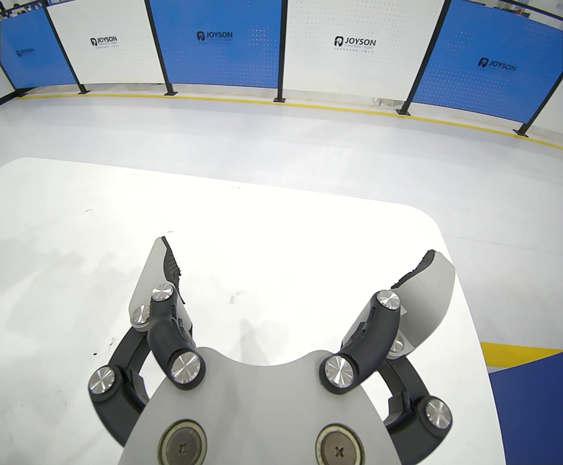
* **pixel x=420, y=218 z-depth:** 0.36 metres
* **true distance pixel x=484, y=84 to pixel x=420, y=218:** 2.80 metres
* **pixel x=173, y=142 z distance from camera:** 1.75 metres
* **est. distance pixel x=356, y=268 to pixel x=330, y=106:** 2.43 metres
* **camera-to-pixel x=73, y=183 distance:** 0.42 metres
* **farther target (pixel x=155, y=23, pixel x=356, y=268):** pixel x=155, y=23
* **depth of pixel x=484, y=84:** 1.90 metres
